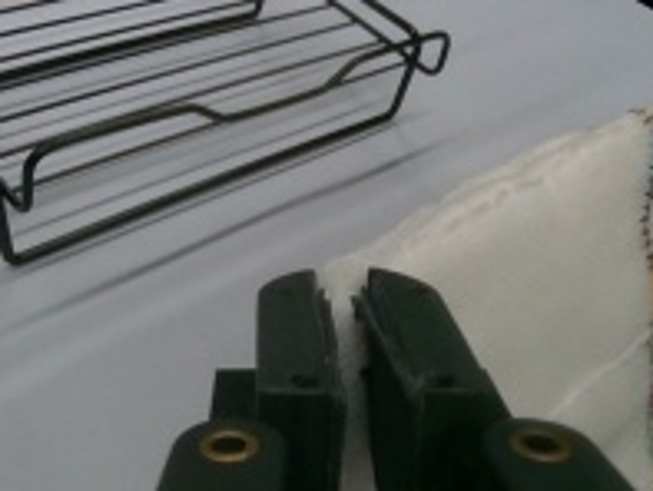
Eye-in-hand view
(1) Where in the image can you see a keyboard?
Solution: I'd need a view that shows the keyboard, and this one doesn't.
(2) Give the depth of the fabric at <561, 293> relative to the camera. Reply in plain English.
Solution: The fabric at <561, 293> appears at a camera distance of 0.142 meters.
